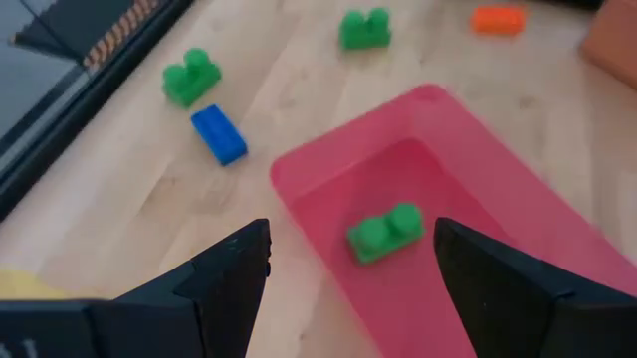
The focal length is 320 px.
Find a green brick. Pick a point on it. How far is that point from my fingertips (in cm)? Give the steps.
Where the fingertips would meet: at (350, 238), depth ≈ 11.0 cm
Green brick: at (191, 79), depth ≈ 35.8 cm
Ahead = object depth − fingertip depth = 35.8 − 11.0 = 24.8 cm
Right of the fingertips ≈ -15.5 cm
Down from the fingertips ≈ -13.4 cm
Straight-line distance = √(ahead² + right² + down²) = √(24.8² + (-15.5)² + (-13.4)²) = 32.2 cm
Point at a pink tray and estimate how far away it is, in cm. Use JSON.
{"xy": [416, 154], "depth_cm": 34.3}
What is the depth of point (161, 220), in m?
0.301
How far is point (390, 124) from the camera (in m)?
0.320
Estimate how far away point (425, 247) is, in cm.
29.4
